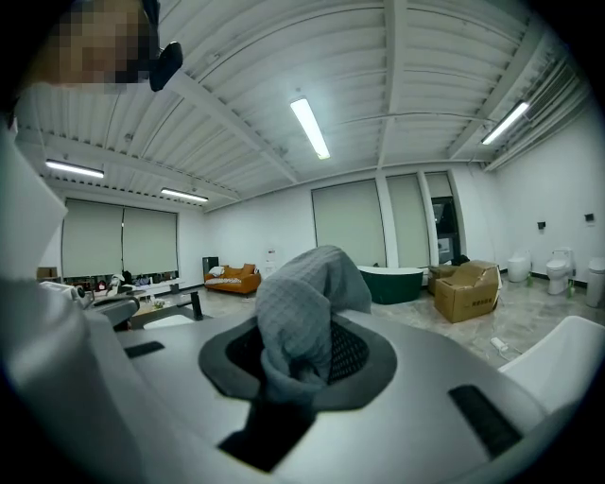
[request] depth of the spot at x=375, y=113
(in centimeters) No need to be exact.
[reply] The depth is 148 centimeters.
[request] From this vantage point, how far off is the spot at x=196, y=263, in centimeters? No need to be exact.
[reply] Somewhere near 431 centimeters.
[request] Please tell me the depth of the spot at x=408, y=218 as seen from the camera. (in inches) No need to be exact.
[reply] About 104 inches from the camera.
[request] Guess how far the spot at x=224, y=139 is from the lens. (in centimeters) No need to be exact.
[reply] It's roughly 178 centimeters from the lens.
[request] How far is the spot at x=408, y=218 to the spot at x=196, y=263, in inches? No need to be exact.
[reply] They're about 251 inches apart.
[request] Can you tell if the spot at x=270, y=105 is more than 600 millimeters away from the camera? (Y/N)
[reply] Y
